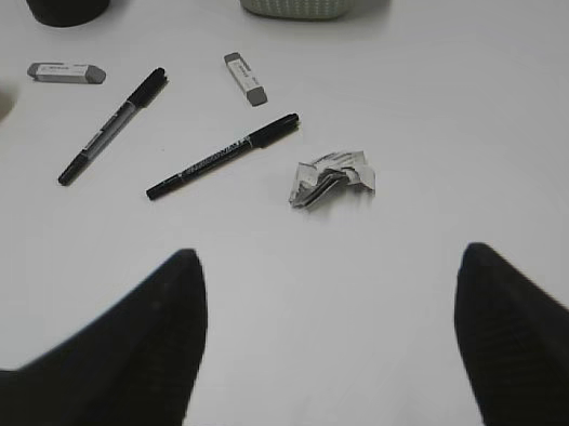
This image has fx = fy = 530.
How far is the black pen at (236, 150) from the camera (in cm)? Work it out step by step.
Real size ~ 13.6 cm
Edges: (148, 197), (298, 119)
Size in pixels = sqrt((298 - 148)**2 + (197 - 119)**2) = 169 px
Depth = focal length * real size / size in pixels = 530 * 13.6 / 169 = 42.7 cm
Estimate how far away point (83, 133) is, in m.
0.450
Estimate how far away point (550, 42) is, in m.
0.543
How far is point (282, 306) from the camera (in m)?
0.359
